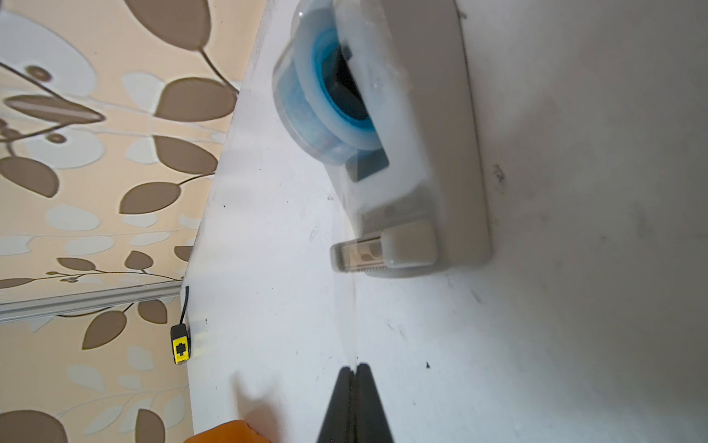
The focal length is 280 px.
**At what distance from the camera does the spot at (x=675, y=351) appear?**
I'd say 73 millimeters.

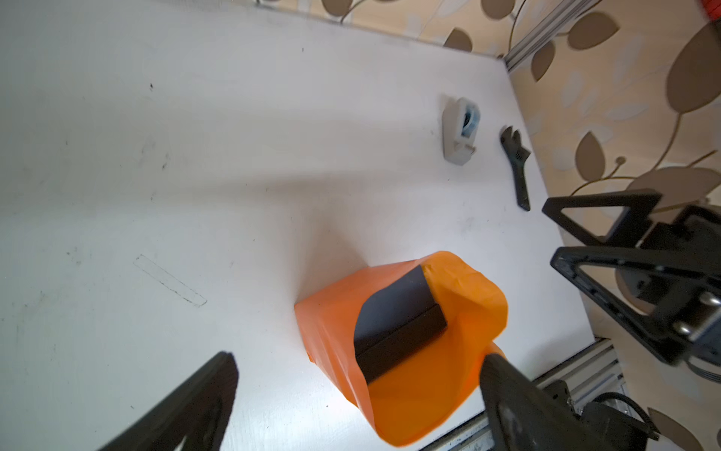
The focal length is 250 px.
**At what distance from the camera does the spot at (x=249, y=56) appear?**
I'd say 406 millimeters.

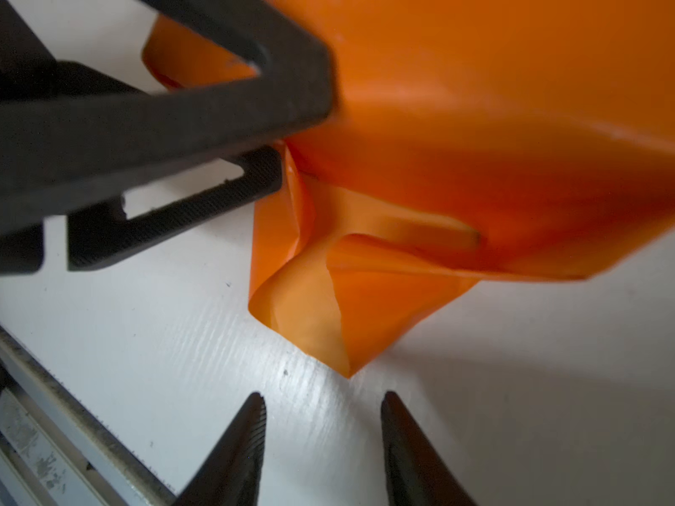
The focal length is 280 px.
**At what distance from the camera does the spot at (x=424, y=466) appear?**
I'd say 67 millimeters.

